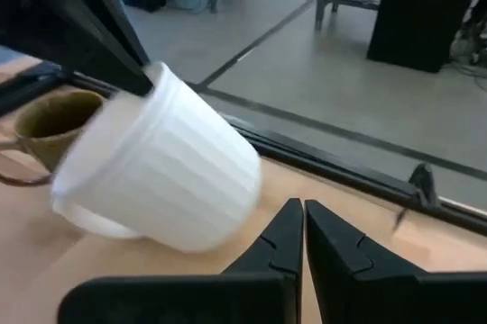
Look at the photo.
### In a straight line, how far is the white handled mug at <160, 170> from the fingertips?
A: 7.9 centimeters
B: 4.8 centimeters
A

